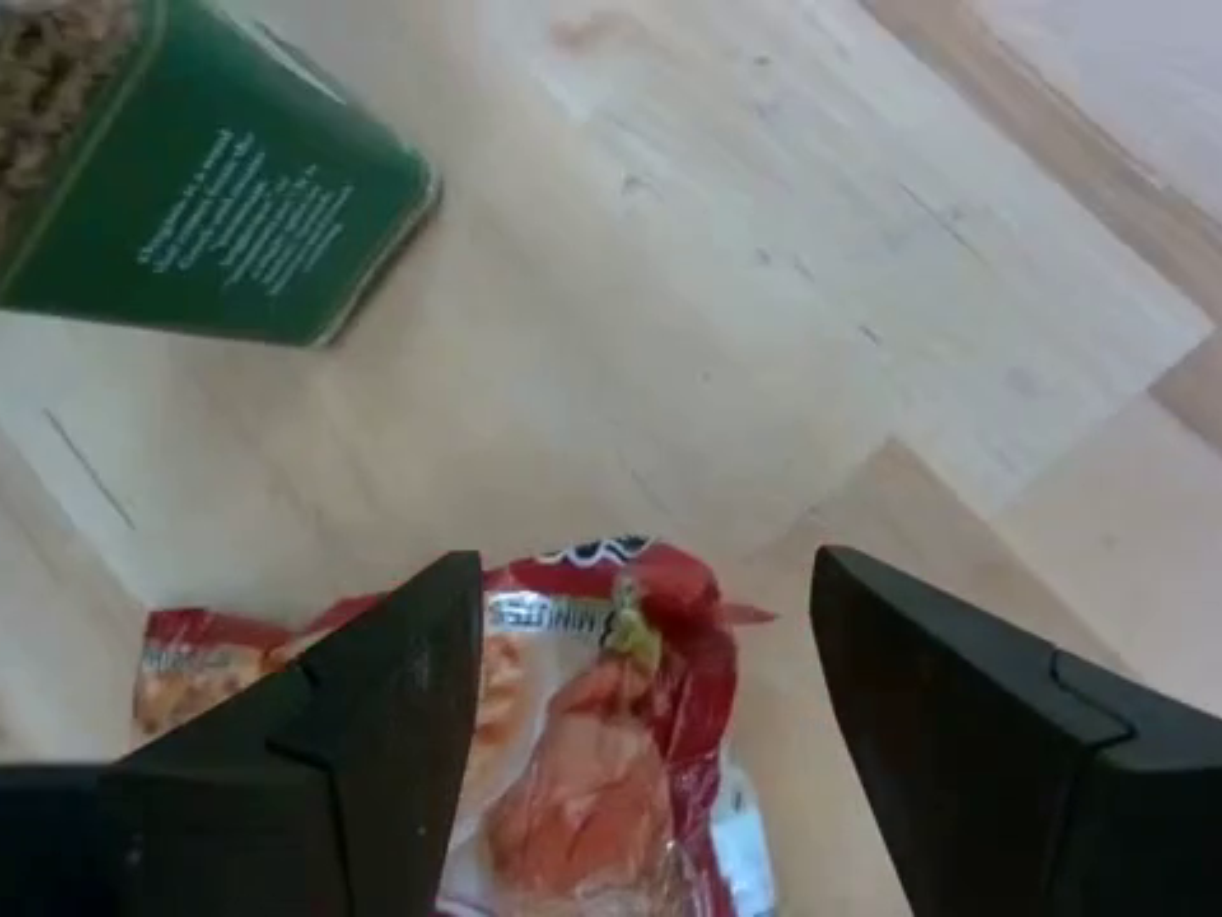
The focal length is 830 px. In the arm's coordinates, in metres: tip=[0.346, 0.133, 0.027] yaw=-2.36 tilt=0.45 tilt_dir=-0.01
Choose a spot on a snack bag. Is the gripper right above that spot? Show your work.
Snack bag: at (604, 829)
Going straight down, the gripper lands at: (697, 567)
Gap right in the picture ≈ -0.011 m
Gap up in the picture ≈ -0.038 m
Picture right, in the arm's axes = (cos(yaw), sin(yaw)) = (cos(-2.36), sin(-2.36)) = (-0.710, -0.704)
Picture up, in the arm's axes = (-sin(yaw), cos(yaw)) = (0.704, -0.710)
Move = gap right · picture right + gap up · picture up = -0.011 · (-0.710, -0.704) + (-0.038) · (0.704, -0.710) = (-0.019, 0.035) m
New position = tip + move = (0.346, 0.133) + (-0.019, 0.035) = (0.327, 0.168) m
Length of the move = √((-0.019)² + 0.035²) = 0.040 m
Lined up (within 0.02 m)? 0.040 ≥ 0.02, so no
